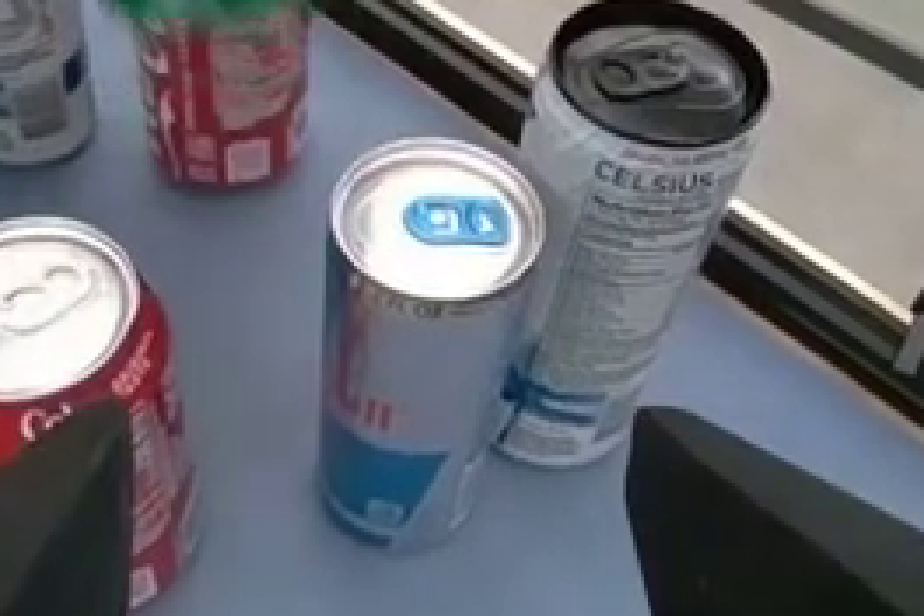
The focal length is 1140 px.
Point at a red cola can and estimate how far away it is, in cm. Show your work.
Location: (222, 68)
Endpoints: (144, 108), (307, 88)
Apparent size = √((307 - 144)² + (108 - 88)²) = 164 px
Actual size ≈ 6.2 cm
Depth = focal length · actual size / apparent size = 1140 · 6.2 / 164 = 43.1 cm
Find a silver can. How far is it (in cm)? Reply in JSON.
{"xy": [652, 92], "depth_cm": 27.3}
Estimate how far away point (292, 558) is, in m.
0.36
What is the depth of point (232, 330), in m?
0.42
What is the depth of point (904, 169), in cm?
158.3
